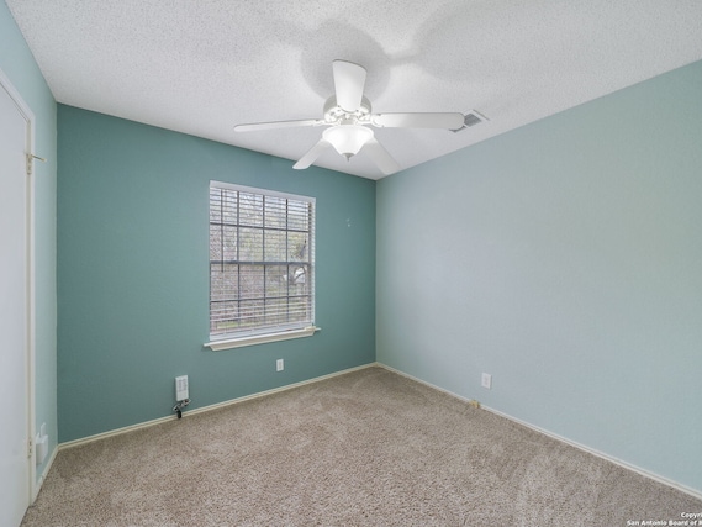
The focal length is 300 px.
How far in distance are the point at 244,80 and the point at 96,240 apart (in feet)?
5.07

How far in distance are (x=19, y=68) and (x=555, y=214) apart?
3265 mm

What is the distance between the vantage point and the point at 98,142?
2120mm

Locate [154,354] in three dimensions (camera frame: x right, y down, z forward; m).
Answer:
(-1.57, 0.72, 2.35)

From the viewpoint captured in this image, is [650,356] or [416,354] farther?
[416,354]

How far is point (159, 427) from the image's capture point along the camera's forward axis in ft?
7.56

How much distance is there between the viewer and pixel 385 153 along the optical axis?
1980 millimetres

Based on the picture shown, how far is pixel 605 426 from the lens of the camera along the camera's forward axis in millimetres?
2090

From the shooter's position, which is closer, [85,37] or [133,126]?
[85,37]

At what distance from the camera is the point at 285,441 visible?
218 centimetres

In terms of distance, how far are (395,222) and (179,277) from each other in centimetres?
235

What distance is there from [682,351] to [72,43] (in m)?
3.68

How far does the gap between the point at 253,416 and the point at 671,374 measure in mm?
2832

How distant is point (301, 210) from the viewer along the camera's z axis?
10.7ft

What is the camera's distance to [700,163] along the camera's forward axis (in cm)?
175

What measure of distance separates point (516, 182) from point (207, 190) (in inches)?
102

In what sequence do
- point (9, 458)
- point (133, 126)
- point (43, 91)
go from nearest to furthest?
1. point (9, 458)
2. point (43, 91)
3. point (133, 126)

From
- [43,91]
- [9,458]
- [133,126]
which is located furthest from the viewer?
[133,126]

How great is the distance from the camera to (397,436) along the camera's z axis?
229 centimetres

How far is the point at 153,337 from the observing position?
92.4 inches

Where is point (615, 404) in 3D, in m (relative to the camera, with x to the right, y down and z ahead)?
(1.70, 0.91, 2.05)

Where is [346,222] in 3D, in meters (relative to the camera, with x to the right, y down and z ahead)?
(-0.07, -0.48, 3.58)

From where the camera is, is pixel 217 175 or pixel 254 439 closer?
pixel 254 439
